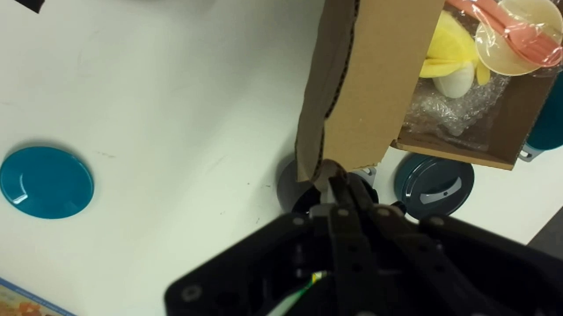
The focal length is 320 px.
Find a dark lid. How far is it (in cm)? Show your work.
Location: (433, 186)
Opposite edges: (394, 182), (469, 196)
Apparent span = √((469 - 394)² + (196 - 182)²) = 76 px
Real span ≈ 11.5 cm
Depth = focal length × real span / apparent span = 320 × 11.5 / 76 = 48.4 cm
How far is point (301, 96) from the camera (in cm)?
41.7
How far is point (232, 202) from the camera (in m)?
0.458
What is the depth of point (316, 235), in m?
0.122
